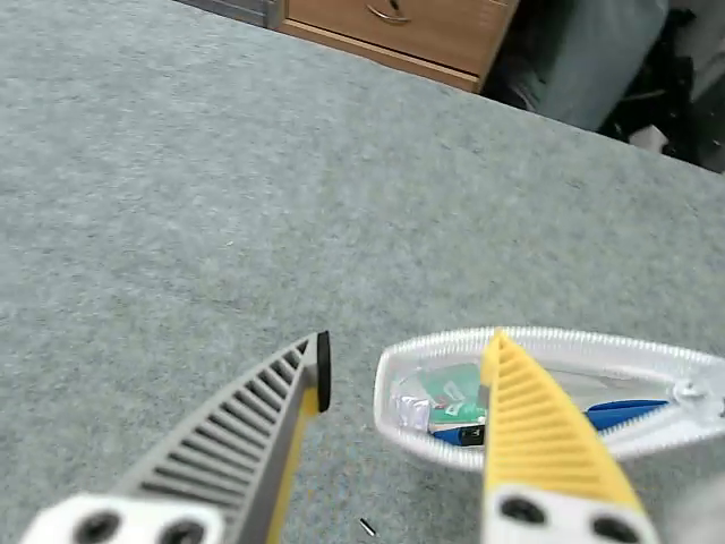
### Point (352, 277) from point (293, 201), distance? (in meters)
0.083

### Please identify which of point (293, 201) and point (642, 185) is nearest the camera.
point (293, 201)

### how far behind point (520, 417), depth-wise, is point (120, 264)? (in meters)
0.279

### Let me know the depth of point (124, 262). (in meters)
0.382

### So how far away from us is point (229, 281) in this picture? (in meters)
0.387

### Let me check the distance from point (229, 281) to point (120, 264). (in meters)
0.079

